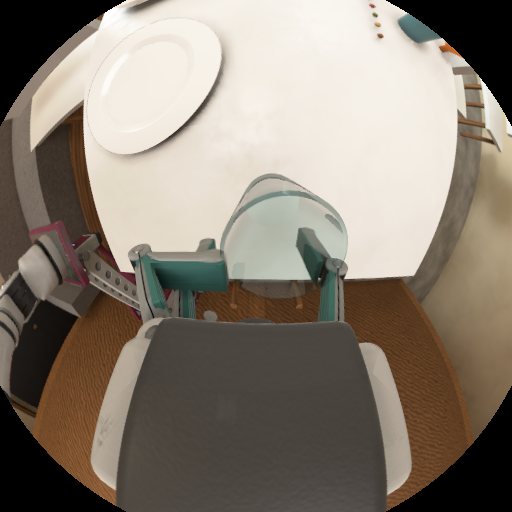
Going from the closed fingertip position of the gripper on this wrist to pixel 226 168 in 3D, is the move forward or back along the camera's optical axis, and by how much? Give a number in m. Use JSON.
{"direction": "forward", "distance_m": 0.136}

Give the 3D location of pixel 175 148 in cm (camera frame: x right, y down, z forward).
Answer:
(-14.3, -19.1, 24.2)

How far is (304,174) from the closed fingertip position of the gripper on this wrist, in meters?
0.21

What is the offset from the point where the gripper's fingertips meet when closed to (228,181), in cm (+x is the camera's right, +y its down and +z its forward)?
(-4.9, -12.2, 15.0)

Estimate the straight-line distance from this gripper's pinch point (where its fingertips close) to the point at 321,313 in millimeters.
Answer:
73

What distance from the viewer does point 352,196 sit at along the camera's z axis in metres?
0.29

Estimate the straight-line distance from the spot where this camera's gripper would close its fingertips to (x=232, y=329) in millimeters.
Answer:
112

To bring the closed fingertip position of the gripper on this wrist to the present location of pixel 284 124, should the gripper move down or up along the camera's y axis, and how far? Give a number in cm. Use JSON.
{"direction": "up", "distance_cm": 20.6}

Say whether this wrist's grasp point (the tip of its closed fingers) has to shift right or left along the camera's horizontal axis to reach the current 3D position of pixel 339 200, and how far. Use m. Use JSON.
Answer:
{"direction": "right", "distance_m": 0.161}

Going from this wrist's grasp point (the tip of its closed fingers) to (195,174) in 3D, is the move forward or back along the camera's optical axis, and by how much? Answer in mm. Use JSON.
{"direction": "forward", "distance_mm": 140}

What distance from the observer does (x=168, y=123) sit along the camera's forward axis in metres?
0.20

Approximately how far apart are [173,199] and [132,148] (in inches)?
5.40

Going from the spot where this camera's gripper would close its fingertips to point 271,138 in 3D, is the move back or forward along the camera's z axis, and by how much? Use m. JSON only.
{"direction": "forward", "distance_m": 0.106}

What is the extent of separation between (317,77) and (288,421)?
1.197 feet

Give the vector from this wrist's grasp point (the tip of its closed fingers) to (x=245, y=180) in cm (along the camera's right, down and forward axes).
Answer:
(-1.9, -12.3, 14.9)

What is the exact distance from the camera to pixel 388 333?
917 mm

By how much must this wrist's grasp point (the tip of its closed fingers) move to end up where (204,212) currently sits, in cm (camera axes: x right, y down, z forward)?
(-9.9, -7.5, 18.3)

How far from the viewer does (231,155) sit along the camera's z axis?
256 mm

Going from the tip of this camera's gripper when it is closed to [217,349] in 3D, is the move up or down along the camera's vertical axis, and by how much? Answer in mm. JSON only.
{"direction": "down", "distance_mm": 21}

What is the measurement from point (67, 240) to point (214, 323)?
55.3cm
